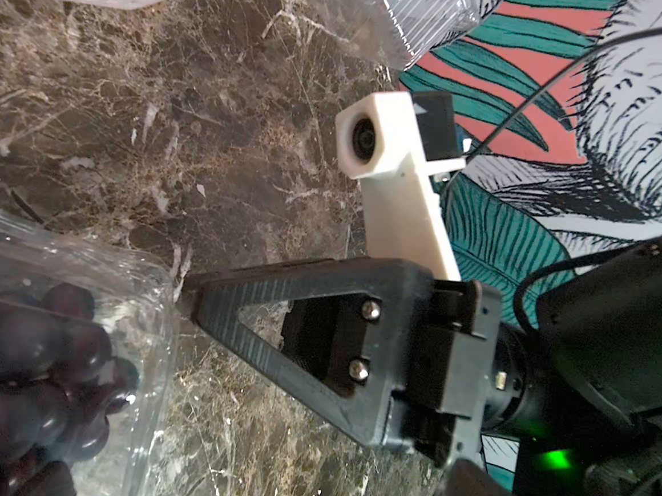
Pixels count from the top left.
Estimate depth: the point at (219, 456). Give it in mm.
219 millimetres
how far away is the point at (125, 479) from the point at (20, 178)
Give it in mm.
141 millimetres
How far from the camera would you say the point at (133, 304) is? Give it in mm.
182 millimetres
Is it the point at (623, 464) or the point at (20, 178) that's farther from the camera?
the point at (623, 464)
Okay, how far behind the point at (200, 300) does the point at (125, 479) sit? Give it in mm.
50 millimetres
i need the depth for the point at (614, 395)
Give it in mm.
164 millimetres
